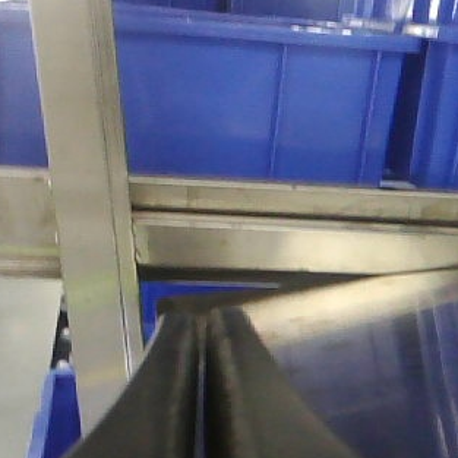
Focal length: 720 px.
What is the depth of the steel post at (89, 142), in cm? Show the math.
True span ~ 6.3 cm
Edges: (47, 147), (124, 138)
Span in the image = sqrt((124 - 47)**2 + (147 - 138)**2) = 78 px
Distance = focal length * true span / span in the image = 720 * 6.3 / 78 = 58.2 cm
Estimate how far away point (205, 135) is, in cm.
75.4
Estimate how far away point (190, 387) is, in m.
0.10
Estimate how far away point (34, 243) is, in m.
0.66
